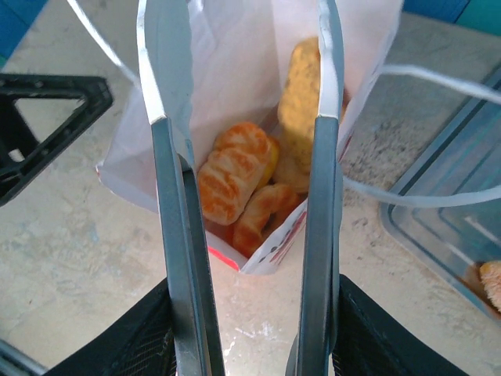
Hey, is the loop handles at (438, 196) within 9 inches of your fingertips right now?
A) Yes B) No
B) No
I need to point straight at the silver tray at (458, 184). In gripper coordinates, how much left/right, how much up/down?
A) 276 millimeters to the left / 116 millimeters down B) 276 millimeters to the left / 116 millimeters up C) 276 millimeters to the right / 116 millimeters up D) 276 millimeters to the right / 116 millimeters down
D) 276 millimeters to the right / 116 millimeters down
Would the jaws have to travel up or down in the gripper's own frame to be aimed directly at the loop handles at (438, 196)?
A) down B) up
A) down
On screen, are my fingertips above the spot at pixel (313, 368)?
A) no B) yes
B) yes
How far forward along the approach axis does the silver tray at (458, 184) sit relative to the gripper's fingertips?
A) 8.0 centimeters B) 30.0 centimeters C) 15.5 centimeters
B) 30.0 centimeters
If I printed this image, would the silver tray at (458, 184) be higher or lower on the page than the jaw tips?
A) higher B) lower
A) higher
